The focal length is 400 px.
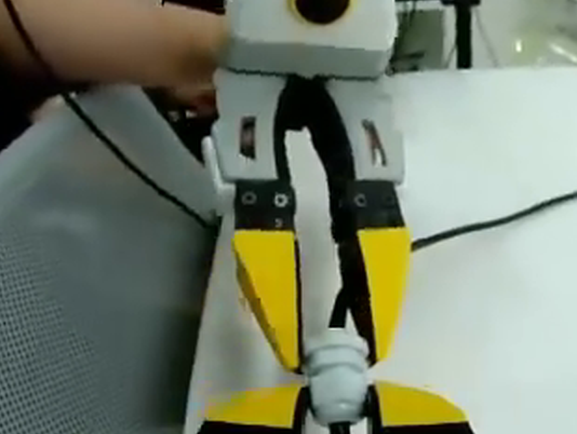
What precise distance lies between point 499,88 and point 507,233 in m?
0.349

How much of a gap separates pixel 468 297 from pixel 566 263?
9.4 centimetres

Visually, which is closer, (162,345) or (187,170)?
(162,345)

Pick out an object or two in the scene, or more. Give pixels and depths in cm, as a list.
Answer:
- gland (335,373): 11.2 cm

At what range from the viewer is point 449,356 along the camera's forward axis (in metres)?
0.220

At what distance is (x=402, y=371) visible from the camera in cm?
21.9

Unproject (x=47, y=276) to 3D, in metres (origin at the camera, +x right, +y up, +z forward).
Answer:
(-0.148, -0.038, 0.208)

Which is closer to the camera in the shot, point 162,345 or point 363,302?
point 363,302

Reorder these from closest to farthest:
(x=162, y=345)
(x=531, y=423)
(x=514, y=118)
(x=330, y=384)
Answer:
(x=330, y=384)
(x=531, y=423)
(x=162, y=345)
(x=514, y=118)

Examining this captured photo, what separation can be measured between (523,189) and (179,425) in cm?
35.6

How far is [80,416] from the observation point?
0.182 m

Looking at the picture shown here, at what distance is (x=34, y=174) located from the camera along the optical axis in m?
0.226

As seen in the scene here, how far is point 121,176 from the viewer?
11.39 inches

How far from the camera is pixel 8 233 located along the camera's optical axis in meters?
0.197

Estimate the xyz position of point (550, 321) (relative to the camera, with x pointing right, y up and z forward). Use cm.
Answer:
(17.6, -7.4, 22.0)

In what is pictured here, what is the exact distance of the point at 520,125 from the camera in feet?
1.400

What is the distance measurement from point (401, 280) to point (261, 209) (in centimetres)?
5.6

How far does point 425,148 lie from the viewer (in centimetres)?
41.5
